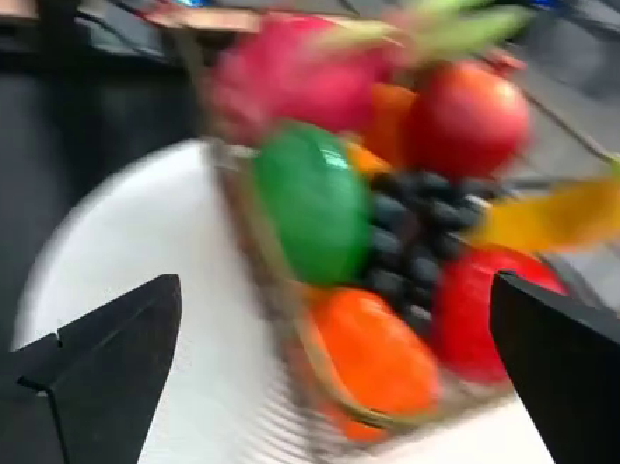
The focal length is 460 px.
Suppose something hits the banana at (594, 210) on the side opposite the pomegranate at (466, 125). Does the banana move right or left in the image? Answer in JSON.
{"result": "left"}
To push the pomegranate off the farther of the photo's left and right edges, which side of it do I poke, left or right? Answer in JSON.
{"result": "right"}
